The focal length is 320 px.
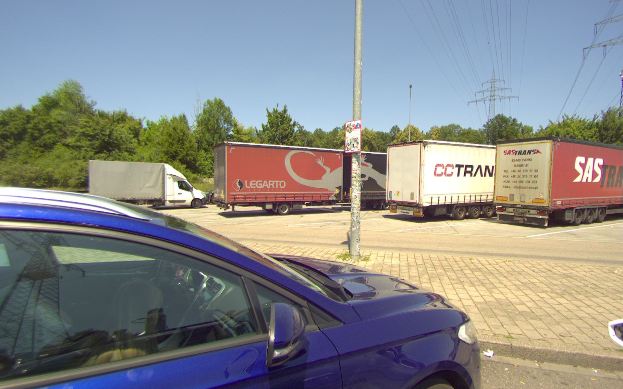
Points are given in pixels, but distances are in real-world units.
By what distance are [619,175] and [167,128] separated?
3977cm

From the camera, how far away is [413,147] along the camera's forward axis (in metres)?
16.1

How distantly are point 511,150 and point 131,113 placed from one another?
51.2 metres

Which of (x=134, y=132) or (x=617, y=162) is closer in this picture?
(x=617, y=162)

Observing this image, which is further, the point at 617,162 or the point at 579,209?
the point at 617,162

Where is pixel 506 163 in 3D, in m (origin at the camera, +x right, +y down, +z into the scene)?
(9.50, -1.58, 15.80)

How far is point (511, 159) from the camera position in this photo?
1558cm

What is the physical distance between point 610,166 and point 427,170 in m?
10.8

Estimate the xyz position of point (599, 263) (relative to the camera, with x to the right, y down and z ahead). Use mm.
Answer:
(5575, 1256, 6237)

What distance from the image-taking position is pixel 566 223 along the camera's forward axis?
1535 centimetres

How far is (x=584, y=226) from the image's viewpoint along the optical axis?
569 inches

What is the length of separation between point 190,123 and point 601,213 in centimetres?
4519

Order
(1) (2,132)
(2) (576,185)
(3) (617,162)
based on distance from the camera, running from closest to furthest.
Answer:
1. (2) (576,185)
2. (3) (617,162)
3. (1) (2,132)

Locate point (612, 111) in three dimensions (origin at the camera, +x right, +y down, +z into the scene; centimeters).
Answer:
(3379, -932, 3614)

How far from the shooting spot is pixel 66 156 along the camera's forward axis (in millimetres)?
28766

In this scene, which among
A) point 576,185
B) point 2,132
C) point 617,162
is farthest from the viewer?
point 2,132

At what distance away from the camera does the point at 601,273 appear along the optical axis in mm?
5539

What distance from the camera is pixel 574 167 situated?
1546 centimetres

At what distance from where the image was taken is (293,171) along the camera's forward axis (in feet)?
63.4

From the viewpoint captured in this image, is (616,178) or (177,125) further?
(177,125)

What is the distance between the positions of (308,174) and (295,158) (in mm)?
1282

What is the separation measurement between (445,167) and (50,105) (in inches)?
2044

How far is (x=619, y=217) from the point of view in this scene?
1829cm
